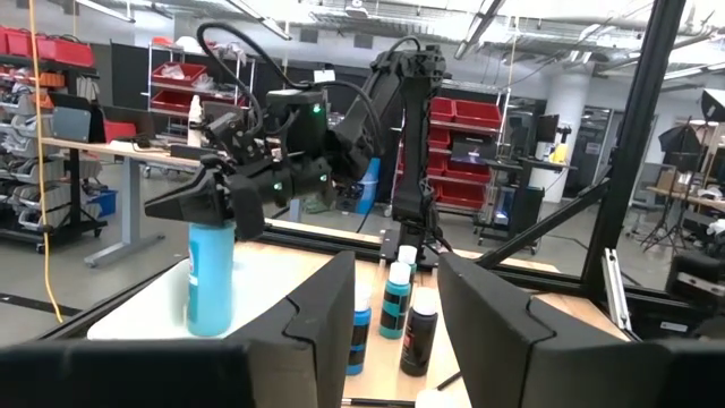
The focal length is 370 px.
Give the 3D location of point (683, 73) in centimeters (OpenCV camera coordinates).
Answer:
(396.3, -167.3, 452.5)

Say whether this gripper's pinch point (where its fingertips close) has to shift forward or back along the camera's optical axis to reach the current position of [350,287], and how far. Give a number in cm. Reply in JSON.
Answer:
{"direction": "back", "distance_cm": 1.8}

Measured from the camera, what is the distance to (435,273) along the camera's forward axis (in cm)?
73.8

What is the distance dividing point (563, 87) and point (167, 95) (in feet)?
17.092

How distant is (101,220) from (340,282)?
3561 mm

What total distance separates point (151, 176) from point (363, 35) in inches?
131.28

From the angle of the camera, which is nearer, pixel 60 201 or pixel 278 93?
pixel 278 93

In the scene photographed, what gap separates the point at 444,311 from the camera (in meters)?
0.099

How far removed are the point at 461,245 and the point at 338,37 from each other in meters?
3.197

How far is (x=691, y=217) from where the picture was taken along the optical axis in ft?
14.976

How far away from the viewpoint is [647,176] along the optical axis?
4941 millimetres

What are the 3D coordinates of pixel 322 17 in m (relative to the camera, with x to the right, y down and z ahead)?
(-0.573, -2.516, 4.840)

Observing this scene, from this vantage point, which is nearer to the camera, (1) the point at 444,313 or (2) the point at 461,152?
(1) the point at 444,313

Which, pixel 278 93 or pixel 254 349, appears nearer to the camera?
pixel 254 349

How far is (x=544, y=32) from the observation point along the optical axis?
4.736m

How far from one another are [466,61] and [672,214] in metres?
3.383

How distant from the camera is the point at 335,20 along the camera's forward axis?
15.940 ft

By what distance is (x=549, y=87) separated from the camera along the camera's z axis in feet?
16.078

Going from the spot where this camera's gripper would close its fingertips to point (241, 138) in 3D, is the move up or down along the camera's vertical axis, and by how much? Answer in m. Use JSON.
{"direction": "up", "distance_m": 0.092}

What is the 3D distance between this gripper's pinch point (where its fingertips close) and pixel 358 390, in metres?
0.330

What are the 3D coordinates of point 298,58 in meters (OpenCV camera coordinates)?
(-0.911, -2.027, 4.977)

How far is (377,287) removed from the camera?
0.649 meters

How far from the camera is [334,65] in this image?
4969 mm

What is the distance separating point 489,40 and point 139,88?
4.706m

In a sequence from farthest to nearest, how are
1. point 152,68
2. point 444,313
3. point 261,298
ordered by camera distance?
point 152,68 > point 261,298 > point 444,313

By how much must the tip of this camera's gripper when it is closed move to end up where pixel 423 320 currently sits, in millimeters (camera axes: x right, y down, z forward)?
(54, 107, 299)

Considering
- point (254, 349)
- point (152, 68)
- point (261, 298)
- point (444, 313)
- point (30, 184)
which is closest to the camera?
point (254, 349)
